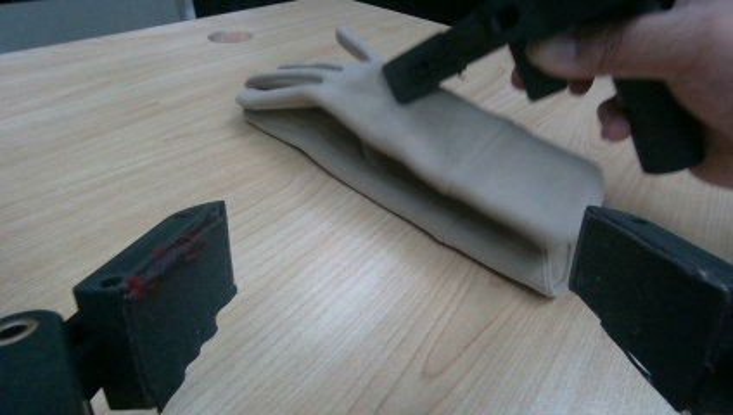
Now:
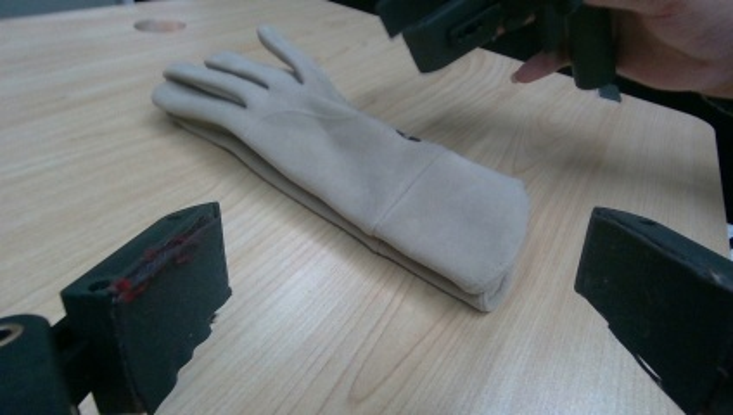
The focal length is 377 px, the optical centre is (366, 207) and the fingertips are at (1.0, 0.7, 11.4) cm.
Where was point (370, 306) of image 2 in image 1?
[439, 293]
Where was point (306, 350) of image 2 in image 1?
[383, 328]
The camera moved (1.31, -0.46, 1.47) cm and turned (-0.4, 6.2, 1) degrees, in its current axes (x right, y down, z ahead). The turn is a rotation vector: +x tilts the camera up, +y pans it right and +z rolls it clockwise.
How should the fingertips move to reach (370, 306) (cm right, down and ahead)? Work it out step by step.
Match in image 1: (439, 293)
Lens distortion: small
Corrected for the turn = (439, 293) rotated by (0.4, -6.2, -1) degrees = (399, 288)
Parallax in x = 399 - 370 = 29 px
Pixels from centre = 399 - 366 = 33 px
Depth = (focal length * move right - pixels from centre * move ahead) / parallax = (377 * 1.31 - 33 * 1.47) / 29 = (493.87 - 48.51) / 29 = 445.36 / 29 = 15.4 cm
Right of the camera = (x - centre x) * depth / focal length = (370 - 366) * 15.4 / 377 = 0.2 cm
Down from the camera = (y - centre y) * depth / focal length = (306 - 207) * 15.4 / 377 = 4.0 cm
From the fingertips = (right, down, depth) - fingertips = (0.2, 4.0, 15.4) - (1.0, 0.7, 11.4) = (-0.8, 3.3, 4.0) cm
Would the fingertips close on that exact spot? no
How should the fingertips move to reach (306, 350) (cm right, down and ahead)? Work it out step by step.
Match in image 1: (383, 328)
Lens distortion: small
Corrected for the turn = (383, 328) rotated by (0.4, -6.2, -1) degrees = (344, 325)
Parallax in x = 344 - 306 = 38 px
Pixels from centre = 344 - 366 = -22 px
Depth = (focal length * move right - pixels from centre * move ahead) / parallax = (377 * 1.31 - (-22) * 1.47) / 38 = (493.87 - (-32.34)) / 38 = 526.21 / 38 = 13.8 cm
Right of the camera = (x - centre x) * depth / focal length = (306 - 366) * 13.8 / 377 = -2.2 cm
Down from the camera = (y - centre y) * depth / focal length = (350 - 207) * 13.8 / 377 = 5.2 cm
From the fingertips = (right, down, depth) - fingertips = (-2.2, 5.2, 13.8) - (1.0, 0.7, 11.4) = (-3.2, 4.5, 2.4) cm
Would the fingertips close on that exact spot? no
